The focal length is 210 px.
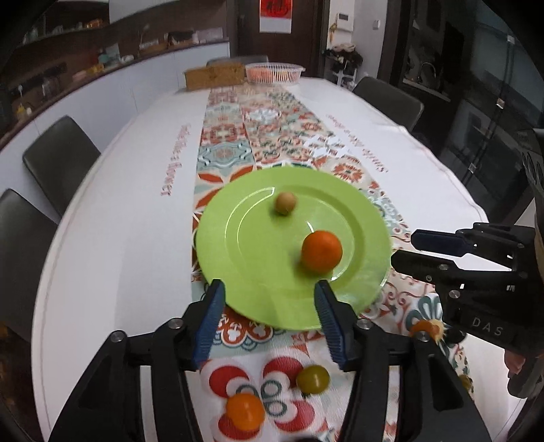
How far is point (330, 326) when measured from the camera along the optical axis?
0.082 metres

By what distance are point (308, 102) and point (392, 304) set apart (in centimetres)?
62.2

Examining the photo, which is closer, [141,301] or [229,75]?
[141,301]

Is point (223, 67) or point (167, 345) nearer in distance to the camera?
point (167, 345)

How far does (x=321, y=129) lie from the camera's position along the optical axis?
0.434 m

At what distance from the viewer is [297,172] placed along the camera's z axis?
0.288 metres

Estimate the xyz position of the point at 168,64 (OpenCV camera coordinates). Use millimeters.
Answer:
(-848, -1390, 1172)

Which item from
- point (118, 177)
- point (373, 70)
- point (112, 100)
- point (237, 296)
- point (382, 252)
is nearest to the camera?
point (237, 296)

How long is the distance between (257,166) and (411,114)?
569 millimetres

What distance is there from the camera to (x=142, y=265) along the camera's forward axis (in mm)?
215

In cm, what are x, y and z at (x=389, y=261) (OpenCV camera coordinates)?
(13.0, 3.3, 19.9)

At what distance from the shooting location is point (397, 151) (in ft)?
1.311

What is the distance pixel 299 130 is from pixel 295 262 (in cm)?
33.3

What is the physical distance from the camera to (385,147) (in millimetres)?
407

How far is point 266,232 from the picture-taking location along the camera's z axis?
0.240 metres

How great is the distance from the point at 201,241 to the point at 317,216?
14.2cm

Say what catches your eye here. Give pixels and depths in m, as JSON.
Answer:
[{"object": "counter", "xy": [112, 238], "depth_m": 0.238}, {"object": "small tan fruit", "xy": [285, 202], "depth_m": 0.243}, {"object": "green plate", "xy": [237, 288], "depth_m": 0.186}]

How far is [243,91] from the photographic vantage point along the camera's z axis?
0.648 m
